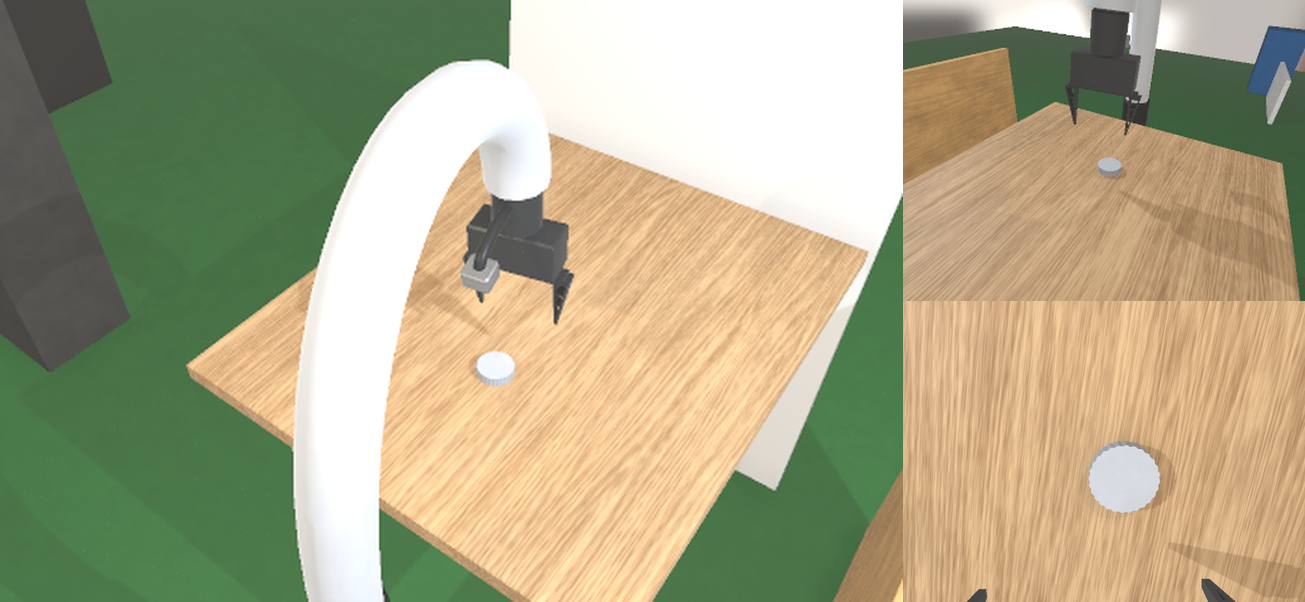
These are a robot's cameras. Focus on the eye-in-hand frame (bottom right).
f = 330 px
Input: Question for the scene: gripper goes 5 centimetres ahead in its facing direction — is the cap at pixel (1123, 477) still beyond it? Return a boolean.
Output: True
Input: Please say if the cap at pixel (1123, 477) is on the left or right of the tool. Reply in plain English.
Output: The lateral correction needed for the cap at pixel (1123, 477) is to the right.
